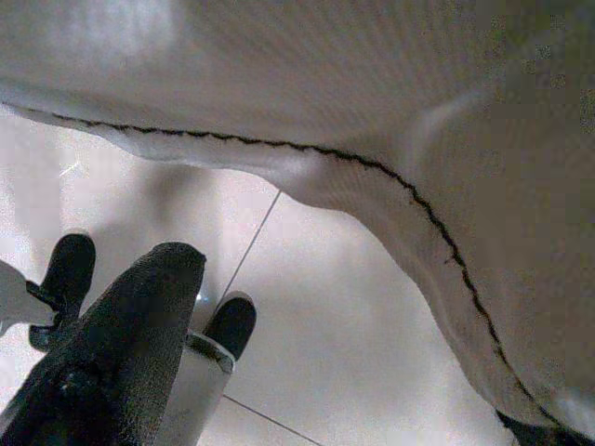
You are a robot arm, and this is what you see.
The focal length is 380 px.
Roughly how far is the spot at (274, 336) from the spot at (153, 416) in the actual scene? [centimetres] A rough figure will do. Reply in plain English.
That's roughly 56 centimetres.

Report the depth value at the spot at (274, 336). [centimetres] A rough figure will do. Reply in plain English.
Looks like 61 centimetres.

For this image, determine the depth of the spot at (112, 204). [centimetres] A rough figure will do. Reply in plain English.
About 63 centimetres.

Please compare the spot at (153, 416) and the spot at (372, 378) and say which is nearer to the camera. Reply in plain English.
The spot at (153, 416), it seems.

From the camera, how far is the spot at (94, 206)? [centimetres] A rough figure will do. Reply in plain English.
Close to 62 centimetres.

Where along the depth axis is the spot at (356, 333), counting from the camera? [centimetres] A rough figure will do. Reply in plain English.
That's 62 centimetres.

What distance is the spot at (271, 260) from the camera at? [centimetres] A rough figure will do. Reply in plain English.
Looks like 63 centimetres.

Tell me the distance between the spot at (271, 260) and the spot at (112, 204). [centimetres] A rough figure will do. Reply in plain English.
Somewhere around 28 centimetres.

